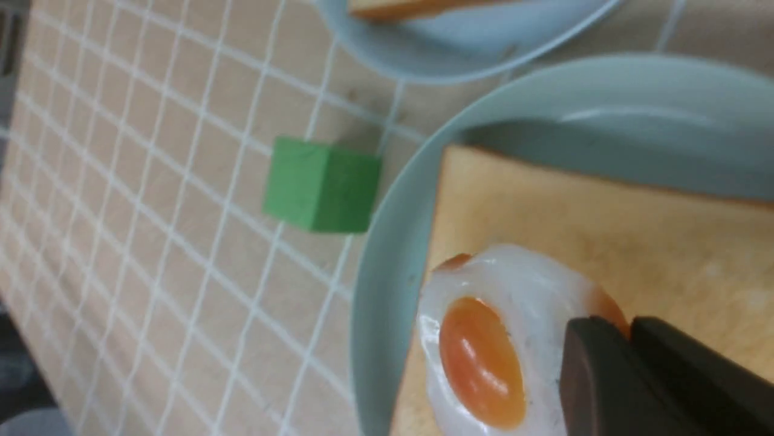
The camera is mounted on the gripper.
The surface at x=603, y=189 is 23 mm above the table.
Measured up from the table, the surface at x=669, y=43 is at 0 mm.
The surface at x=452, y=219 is 24 mm above the table.
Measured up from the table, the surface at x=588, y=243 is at 23 mm.
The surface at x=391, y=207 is 19 mm above the table.
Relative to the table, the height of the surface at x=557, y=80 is 18 mm.
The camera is 189 mm above the table.
